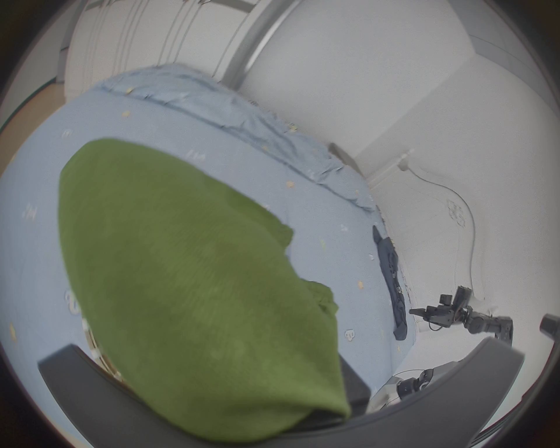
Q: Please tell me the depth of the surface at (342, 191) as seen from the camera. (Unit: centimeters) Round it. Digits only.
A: 78
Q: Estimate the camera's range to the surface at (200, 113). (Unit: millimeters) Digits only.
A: 428
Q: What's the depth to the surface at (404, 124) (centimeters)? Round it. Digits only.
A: 114
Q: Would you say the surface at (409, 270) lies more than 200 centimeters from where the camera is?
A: no
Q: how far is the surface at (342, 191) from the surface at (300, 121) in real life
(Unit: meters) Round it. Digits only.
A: 1.05
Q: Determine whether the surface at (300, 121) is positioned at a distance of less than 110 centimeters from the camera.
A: no
